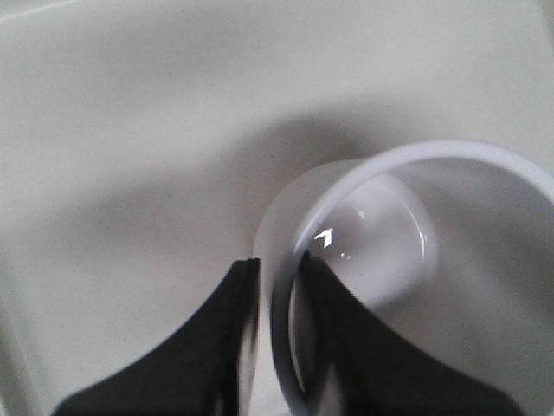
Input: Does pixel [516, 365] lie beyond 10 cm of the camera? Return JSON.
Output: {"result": true}
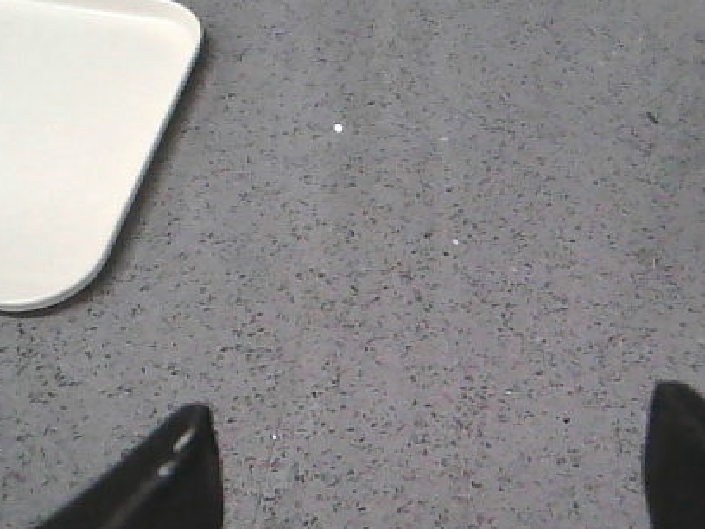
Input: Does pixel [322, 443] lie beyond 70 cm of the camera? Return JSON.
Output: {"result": false}
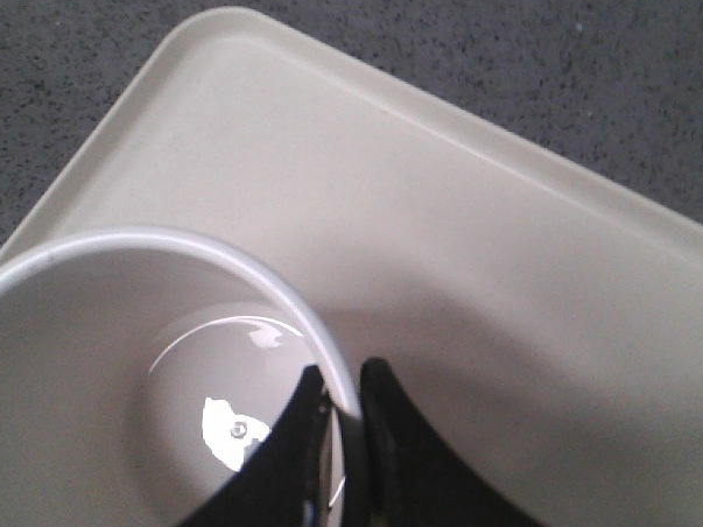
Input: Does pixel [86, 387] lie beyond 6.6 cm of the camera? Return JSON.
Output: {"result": true}
